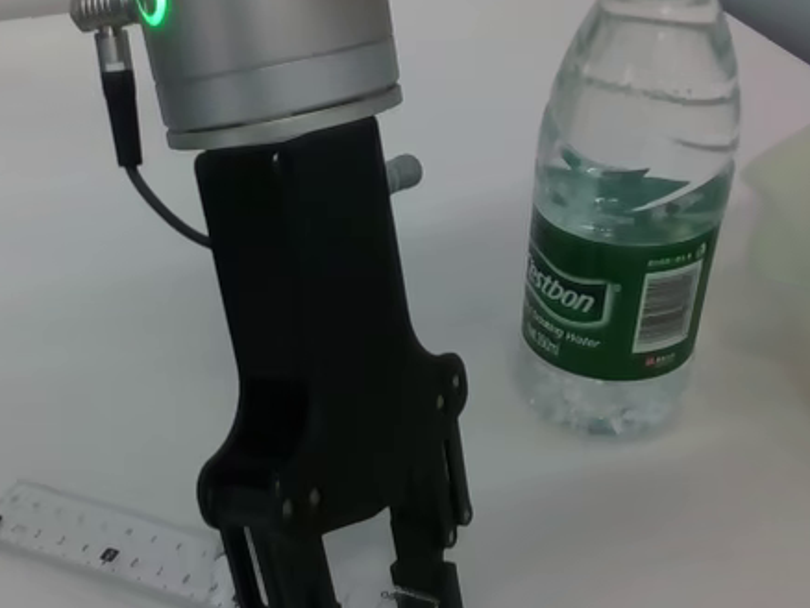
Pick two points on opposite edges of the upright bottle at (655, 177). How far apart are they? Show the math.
Real size ≈ 5.9 cm
Opposite edges: (535, 160), (730, 188)
Size in pixels = √((730 - 535)² + (188 - 160)²) = 197 px
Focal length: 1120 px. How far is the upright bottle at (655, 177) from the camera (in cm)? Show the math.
Depth = focal length · real size / size in pixels = 1120 · 5.9 / 197 = 33.5 cm
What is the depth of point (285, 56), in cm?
23.0
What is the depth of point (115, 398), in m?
0.431
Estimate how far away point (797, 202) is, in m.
0.433
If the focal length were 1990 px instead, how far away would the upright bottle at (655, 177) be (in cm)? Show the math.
Depth = focal length · real size / size in pixels = 1990 · 5.9 / 197 = 59.6 cm
